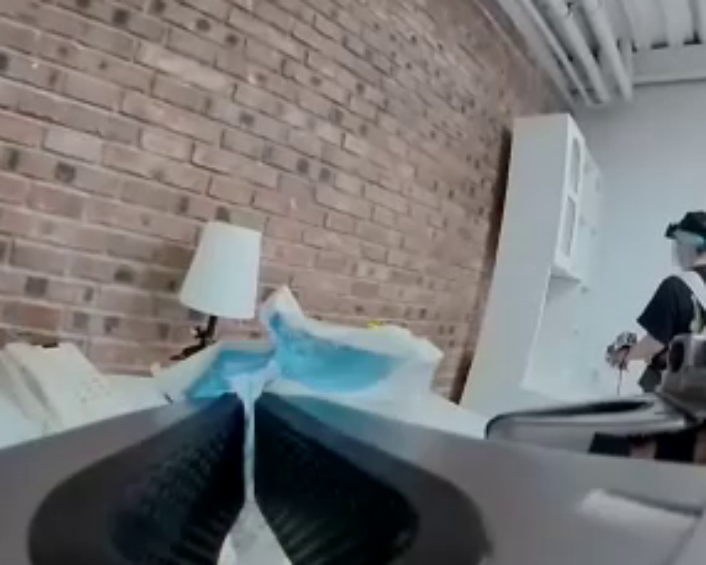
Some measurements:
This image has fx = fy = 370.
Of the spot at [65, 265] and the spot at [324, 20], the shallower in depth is the spot at [65, 265].
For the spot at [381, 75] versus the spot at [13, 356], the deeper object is the spot at [381, 75].
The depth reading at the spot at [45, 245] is 551 mm.
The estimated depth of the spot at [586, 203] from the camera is 2046 mm.
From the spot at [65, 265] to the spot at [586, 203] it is 2426 mm.
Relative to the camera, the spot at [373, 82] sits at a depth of 1084 mm.
